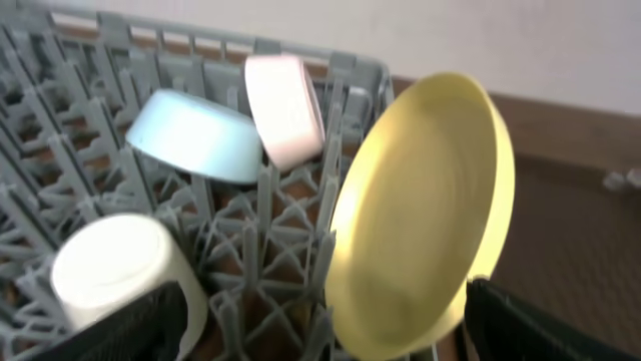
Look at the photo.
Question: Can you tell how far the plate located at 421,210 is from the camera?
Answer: about 0.219 meters

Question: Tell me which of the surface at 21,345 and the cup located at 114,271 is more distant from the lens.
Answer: the surface at 21,345

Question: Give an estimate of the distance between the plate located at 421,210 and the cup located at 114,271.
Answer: about 0.182 meters

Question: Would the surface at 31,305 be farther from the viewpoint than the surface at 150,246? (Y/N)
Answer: Y

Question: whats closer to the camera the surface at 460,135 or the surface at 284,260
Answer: the surface at 460,135

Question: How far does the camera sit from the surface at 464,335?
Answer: about 0.278 meters

